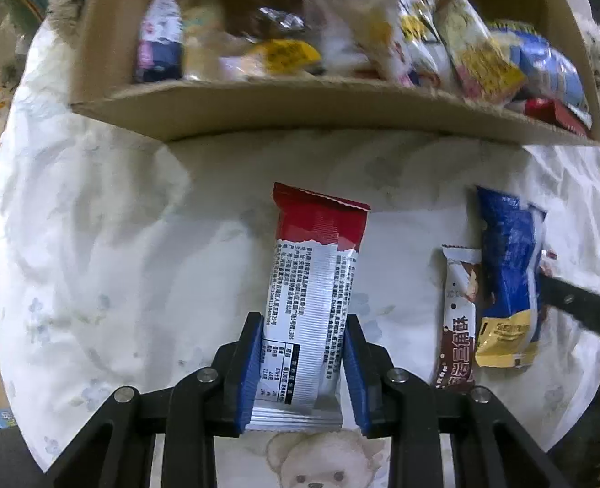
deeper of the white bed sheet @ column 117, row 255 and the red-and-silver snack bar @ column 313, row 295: white bed sheet
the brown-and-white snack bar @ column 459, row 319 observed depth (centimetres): 13
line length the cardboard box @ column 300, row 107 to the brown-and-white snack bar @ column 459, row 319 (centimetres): 13
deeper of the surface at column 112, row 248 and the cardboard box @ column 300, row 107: surface at column 112, row 248
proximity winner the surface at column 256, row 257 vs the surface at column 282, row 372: surface at column 282, row 372
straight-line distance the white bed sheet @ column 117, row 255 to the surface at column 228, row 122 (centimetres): 9
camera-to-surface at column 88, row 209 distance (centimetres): 13
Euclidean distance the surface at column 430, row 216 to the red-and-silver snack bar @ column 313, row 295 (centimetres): 9
